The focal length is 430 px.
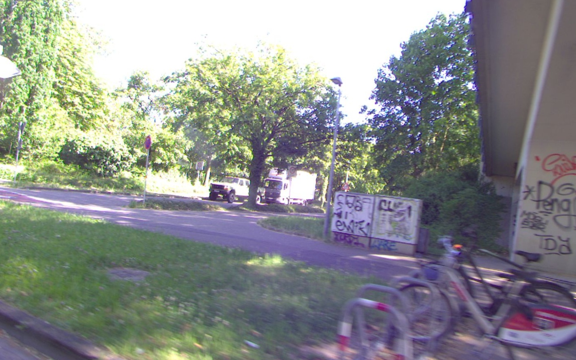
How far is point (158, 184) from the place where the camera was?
36.4 m

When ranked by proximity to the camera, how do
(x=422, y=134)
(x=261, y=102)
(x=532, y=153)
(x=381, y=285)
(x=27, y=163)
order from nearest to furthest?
(x=381, y=285)
(x=532, y=153)
(x=422, y=134)
(x=261, y=102)
(x=27, y=163)

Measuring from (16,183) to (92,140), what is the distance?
9729 millimetres

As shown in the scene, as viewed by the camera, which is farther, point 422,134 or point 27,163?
point 27,163

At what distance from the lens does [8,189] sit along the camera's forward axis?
67.2ft

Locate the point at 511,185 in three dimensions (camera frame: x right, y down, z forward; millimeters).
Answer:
(10215, 250, 19521)

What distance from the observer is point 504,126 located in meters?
13.1

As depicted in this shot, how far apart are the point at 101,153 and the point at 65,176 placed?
3.00 metres

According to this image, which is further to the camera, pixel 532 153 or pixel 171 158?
pixel 171 158

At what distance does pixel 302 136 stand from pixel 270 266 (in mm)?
23649

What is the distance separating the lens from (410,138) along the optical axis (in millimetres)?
21234

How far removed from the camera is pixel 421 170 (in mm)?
23976

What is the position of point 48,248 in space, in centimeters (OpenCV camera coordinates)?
(-363, 100, 657)

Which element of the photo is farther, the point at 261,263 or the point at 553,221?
the point at 553,221

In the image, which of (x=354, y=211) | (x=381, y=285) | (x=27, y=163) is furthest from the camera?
(x=27, y=163)

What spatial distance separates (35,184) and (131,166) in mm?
12477

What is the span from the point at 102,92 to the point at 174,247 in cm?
4089

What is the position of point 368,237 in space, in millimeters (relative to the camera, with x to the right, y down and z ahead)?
(2164, 1485, 11494)

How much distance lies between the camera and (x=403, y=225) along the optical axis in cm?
1106

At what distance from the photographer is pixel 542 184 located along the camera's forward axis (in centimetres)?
1009

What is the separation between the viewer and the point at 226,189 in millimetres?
34609

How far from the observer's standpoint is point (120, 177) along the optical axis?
34.2 metres

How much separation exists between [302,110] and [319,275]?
70.3 feet
